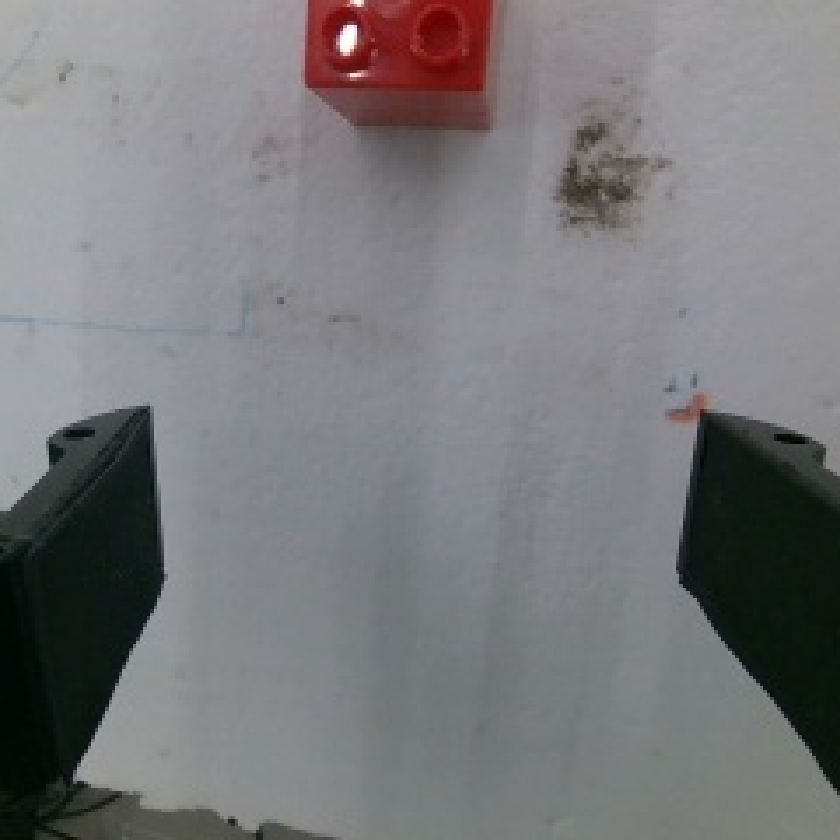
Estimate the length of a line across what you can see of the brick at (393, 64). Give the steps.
Real size ~ 3.0 cm
Edges: (306, 64), (488, 64)
Size in the image = 488 - 306 = 182 px
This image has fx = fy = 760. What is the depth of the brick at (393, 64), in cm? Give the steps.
Depth = focal length * real size / size in the image = 760 * 3.0 / 182 = 12.5 cm
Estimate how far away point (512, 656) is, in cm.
18.2
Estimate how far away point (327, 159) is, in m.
0.168
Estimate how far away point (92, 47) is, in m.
0.176
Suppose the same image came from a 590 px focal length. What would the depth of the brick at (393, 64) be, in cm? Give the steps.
Depth = focal length * real size / size in the image = 590 * 3.0 / 182 = 9.7 cm
